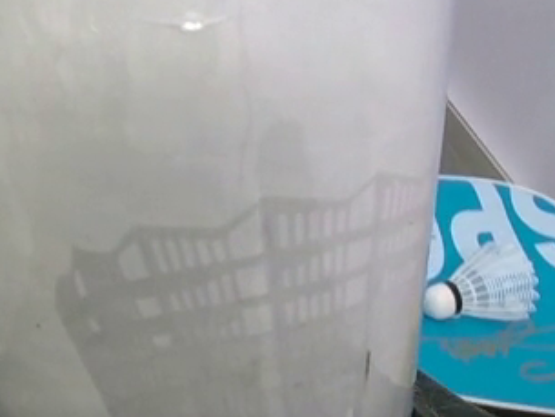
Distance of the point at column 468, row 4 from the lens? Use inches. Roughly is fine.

30 in or so.

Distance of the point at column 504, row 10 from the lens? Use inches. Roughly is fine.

29 in or so.

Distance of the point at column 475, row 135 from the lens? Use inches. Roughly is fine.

30 in or so.

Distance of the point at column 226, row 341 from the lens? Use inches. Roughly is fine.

3 in or so.

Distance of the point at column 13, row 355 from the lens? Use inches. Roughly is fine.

3 in or so.

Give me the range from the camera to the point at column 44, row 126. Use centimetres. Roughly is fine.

That's 6 cm.

